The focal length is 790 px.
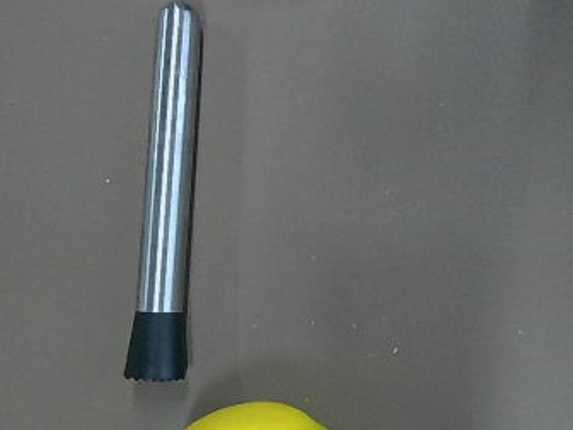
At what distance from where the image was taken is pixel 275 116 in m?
0.438

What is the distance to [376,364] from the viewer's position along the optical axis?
0.412 metres

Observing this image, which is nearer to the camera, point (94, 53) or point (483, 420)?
point (483, 420)

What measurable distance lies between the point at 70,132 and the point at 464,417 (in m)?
0.273

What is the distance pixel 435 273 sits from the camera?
0.408 metres

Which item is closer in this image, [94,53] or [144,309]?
[144,309]

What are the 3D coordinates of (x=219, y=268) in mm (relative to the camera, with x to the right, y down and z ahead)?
(-37, 30, 439)

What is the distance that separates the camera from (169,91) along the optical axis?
0.435 m

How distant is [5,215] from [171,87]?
0.427 ft

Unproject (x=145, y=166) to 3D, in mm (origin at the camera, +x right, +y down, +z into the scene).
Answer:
(-77, -27, 440)

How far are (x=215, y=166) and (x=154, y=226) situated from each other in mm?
48

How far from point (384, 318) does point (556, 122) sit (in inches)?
5.33

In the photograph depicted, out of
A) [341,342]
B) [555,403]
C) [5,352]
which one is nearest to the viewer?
[555,403]

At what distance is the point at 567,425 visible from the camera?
0.386 metres

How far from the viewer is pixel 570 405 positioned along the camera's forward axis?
15.20 inches

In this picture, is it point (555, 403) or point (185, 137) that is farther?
point (185, 137)

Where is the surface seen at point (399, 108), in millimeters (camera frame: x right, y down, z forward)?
(61, -58, 421)

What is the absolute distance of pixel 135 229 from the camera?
453 millimetres

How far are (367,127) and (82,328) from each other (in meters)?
0.197

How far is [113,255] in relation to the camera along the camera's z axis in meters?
0.456

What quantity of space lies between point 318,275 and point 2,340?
19.0cm

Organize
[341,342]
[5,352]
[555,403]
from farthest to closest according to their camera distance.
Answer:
[5,352]
[341,342]
[555,403]

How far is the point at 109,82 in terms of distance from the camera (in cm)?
46.6
